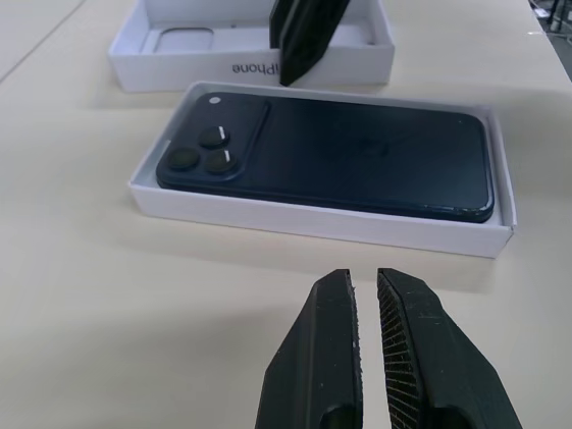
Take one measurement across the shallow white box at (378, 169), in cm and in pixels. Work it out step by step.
True size ≈ 18.1 cm
Opposite edges: (156, 142), (510, 185)
Apparent size = √((510 - 156)² + (185 - 142)²) = 357 px
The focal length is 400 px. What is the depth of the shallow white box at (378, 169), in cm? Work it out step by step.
Depth = focal length · true size / apparent size = 400 · 18.1 / 357 = 20.3 cm
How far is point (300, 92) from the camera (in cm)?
23.5
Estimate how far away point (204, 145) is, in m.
0.205
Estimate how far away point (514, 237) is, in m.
0.193
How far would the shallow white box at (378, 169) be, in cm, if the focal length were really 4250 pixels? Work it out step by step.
Depth = focal length · true size / apparent size = 4250 · 18.1 / 357 = 215.5 cm
